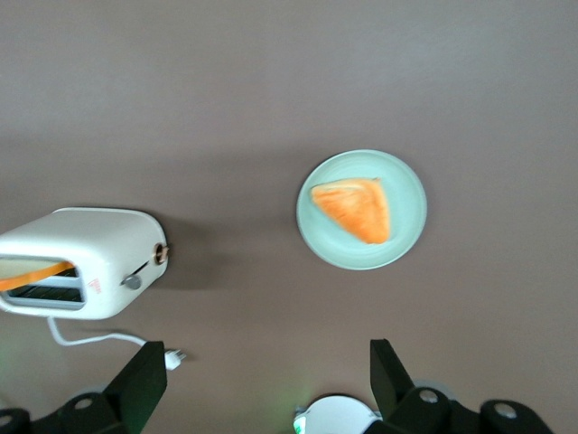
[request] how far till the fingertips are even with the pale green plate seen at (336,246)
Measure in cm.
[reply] 43.1 cm.
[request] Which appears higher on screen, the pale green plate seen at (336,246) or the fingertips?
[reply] The pale green plate seen at (336,246).
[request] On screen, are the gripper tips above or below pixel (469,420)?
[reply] Above.
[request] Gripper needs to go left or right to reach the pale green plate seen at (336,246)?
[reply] Right.
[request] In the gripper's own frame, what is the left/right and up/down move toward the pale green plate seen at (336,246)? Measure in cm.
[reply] Right: 8.1 cm, down: 5.1 cm.
